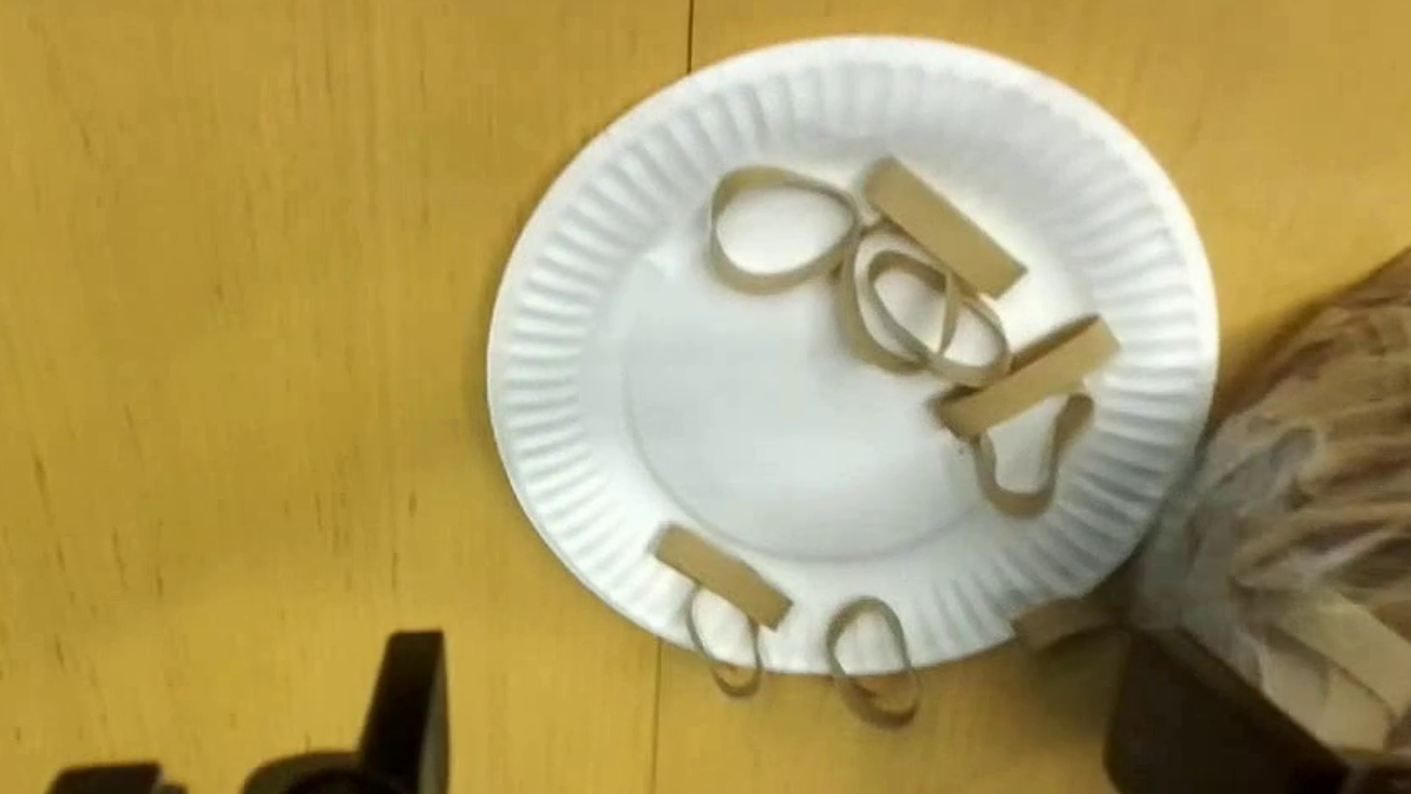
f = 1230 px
Is the breadth of the white paper plate at 785,424 smaller than 0.11 m?
=> no
Tell me the distance from the camera to the white paper plate at 785,424. [m] Leave out the unit.
=> 0.423
